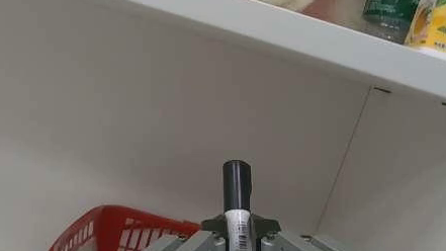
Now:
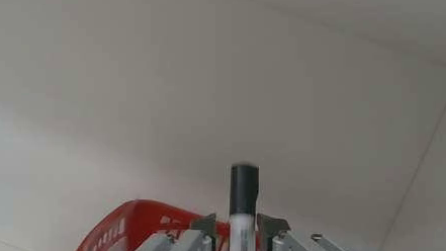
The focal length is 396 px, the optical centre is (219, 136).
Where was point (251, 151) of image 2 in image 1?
[200, 160]
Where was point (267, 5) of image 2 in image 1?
[207, 37]
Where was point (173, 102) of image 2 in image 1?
[132, 121]
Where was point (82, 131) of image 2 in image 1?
[55, 147]
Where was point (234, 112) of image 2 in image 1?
[184, 128]
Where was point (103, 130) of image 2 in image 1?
[73, 146]
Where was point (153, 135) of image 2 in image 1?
[116, 149]
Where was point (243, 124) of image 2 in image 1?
[192, 138]
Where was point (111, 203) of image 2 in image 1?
[83, 209]
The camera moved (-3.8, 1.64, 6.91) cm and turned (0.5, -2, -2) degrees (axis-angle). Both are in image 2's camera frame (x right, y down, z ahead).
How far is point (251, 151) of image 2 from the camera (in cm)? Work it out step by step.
Same point in image 1: (200, 160)
Lens distortion: small
Without the rotation = (200, 160) rotated by (-0.5, 2, 2) degrees = (213, 163)
Parallax in x = 213 − 251 = -38 px
Pixels from centre = 213 − 219 = -6 px
Depth = (focal length × move right − pixels from centre × move ahead) ÷ parallax = (396 × (-3.8) − (-6) × 6.91) ÷ (-38) = (-1504.8 − (-41.46)) ÷ (-38) = -1463.34 ÷ (-38) = 38.5 cm
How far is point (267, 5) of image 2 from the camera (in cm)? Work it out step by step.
Same point in image 1: (207, 37)
Lens distortion: small
Without the rotation = (207, 37) rotated by (-0.5, 2, 2) degrees = (224, 41)
Parallax in x = 224 − 267 = -43 px
Pixels from centre = 224 − 219 = 5 px
Depth = (focal length × move right − pixels from centre × move ahead) ÷ parallax = (396 × (-3.8) − 5 × 6.91) ÷ (-43) = (-1504.8 − 34.55) ÷ (-43) = -1539.35 ÷ (-43) = 35.8 cm
